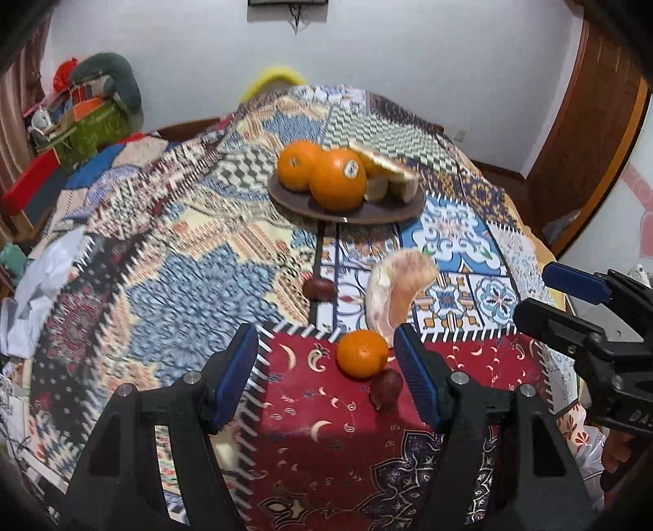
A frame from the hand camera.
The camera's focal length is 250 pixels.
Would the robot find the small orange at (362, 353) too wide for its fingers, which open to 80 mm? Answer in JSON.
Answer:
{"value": false}
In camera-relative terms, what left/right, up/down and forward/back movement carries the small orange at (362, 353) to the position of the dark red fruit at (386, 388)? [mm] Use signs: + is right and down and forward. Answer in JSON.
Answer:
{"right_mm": 15, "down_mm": 21, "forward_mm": -9}
